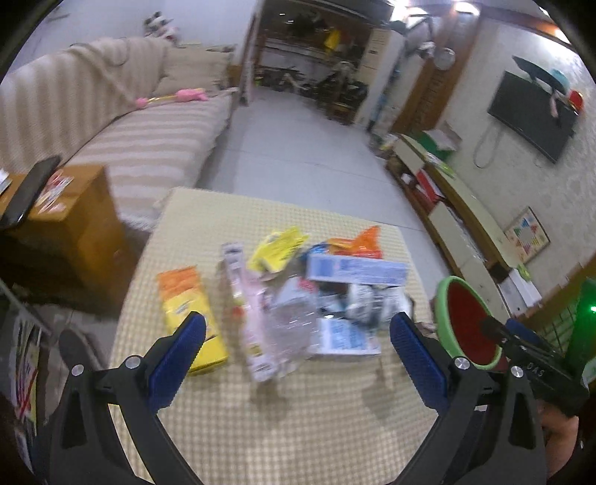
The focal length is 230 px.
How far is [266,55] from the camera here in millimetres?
3157

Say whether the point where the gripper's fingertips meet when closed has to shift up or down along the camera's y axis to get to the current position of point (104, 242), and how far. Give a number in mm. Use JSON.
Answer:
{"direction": "up", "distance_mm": 47}

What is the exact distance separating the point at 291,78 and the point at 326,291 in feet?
15.08

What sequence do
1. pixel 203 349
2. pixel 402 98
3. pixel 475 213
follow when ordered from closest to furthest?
pixel 203 349
pixel 475 213
pixel 402 98

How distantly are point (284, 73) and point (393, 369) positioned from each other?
15.601 ft

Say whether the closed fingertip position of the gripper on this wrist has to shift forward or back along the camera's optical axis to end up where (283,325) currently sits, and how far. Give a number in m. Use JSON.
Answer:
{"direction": "forward", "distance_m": 0.090}

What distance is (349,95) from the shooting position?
252.1 cm

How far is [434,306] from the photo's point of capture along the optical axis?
399mm

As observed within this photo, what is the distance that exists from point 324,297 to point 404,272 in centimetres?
12.5

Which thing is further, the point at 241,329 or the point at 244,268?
the point at 244,268

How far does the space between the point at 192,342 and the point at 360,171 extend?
2.00m

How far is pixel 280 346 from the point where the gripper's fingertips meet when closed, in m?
0.12

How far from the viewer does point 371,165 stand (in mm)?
2040

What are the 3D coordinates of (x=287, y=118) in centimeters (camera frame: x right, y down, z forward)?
(-13.1, -153.4, 234.5)

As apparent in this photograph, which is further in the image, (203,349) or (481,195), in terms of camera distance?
(481,195)

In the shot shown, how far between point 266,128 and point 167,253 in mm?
2024

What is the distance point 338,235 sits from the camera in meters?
0.47

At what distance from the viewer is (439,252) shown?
1403mm

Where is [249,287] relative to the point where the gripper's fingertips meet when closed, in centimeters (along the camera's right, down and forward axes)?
(-5.4, 0.6, 11.9)

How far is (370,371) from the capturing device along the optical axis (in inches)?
11.66

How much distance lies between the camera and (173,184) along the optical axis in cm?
52.8

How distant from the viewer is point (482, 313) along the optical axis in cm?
44.4

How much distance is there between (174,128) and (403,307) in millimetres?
997

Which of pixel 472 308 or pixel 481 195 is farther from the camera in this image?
pixel 481 195

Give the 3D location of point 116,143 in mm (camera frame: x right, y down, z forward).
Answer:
(-703, -416, 598)

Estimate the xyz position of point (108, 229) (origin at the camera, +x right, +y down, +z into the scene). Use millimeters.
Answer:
(-285, -32, 255)

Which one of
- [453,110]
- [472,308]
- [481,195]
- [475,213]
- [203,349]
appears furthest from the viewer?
[453,110]
